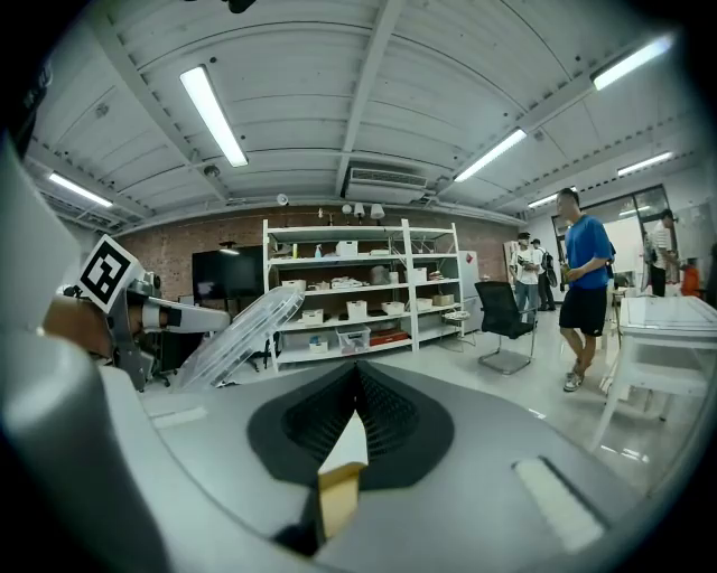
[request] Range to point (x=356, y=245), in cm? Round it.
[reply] 221 cm
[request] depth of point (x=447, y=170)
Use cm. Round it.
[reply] 229 cm
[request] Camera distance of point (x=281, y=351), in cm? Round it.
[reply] 213 cm
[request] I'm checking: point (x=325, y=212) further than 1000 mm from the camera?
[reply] yes
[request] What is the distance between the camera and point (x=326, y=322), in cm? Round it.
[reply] 206 cm
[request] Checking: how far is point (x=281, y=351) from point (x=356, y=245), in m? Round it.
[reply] 1.79 m
